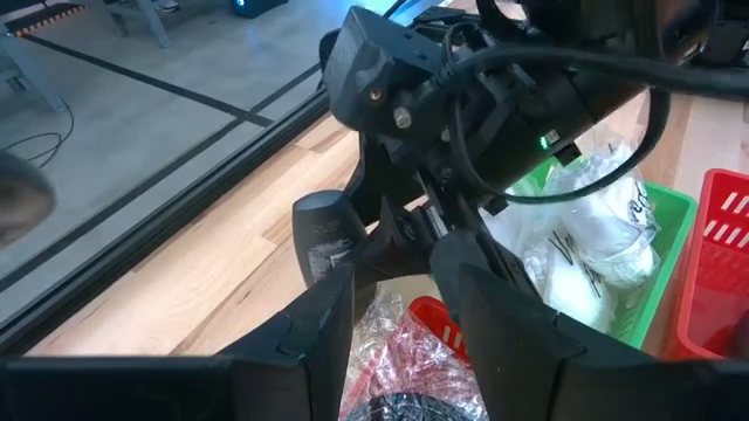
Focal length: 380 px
The TCP must translate sideways to align with the red basket near (714,302), by two hundred sixteen millimetres right.
The axial distance from the jaws to the red basket near (714,302) is one hundred twenty millimetres.
